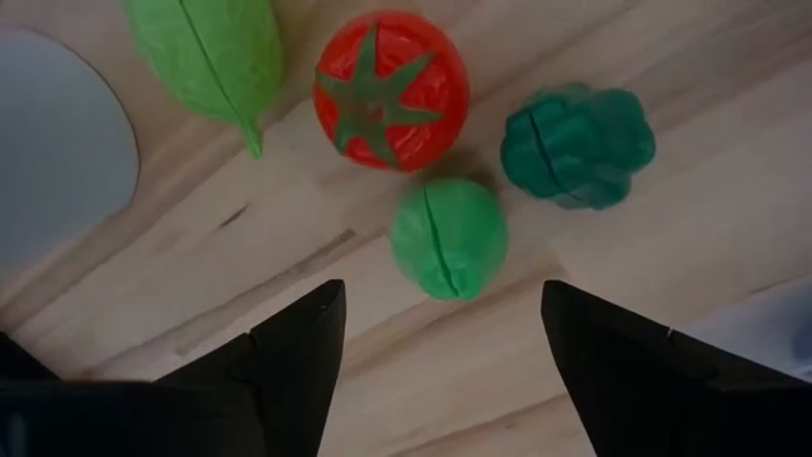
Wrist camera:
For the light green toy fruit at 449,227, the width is 1.8 inches.
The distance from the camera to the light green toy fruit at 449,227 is 5.7 inches.
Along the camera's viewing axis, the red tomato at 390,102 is 5.0 inches out.
